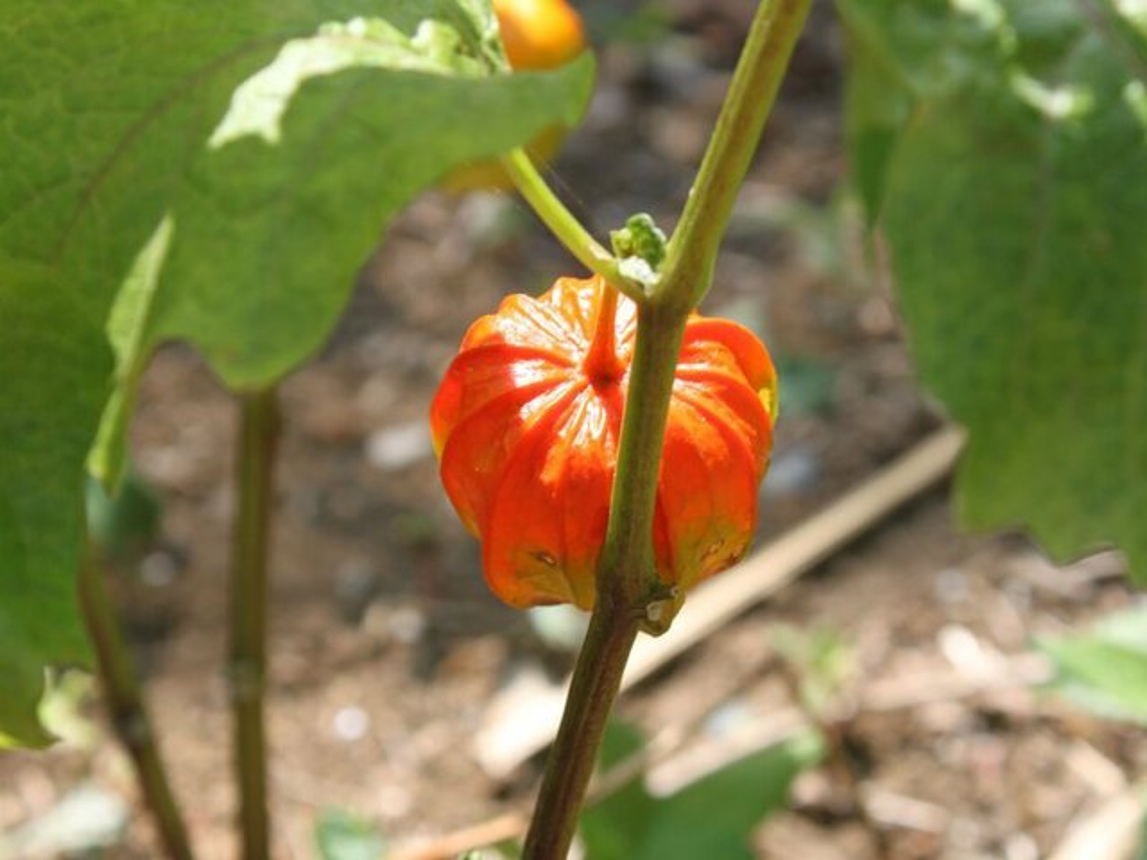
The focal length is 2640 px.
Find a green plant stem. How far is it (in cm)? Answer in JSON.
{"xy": [567, 223], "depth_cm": 33.3}
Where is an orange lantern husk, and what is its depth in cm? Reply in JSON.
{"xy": [570, 443], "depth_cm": 35.0}
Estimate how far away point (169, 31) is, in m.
0.335
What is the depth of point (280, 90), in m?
0.322
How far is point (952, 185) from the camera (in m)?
0.398
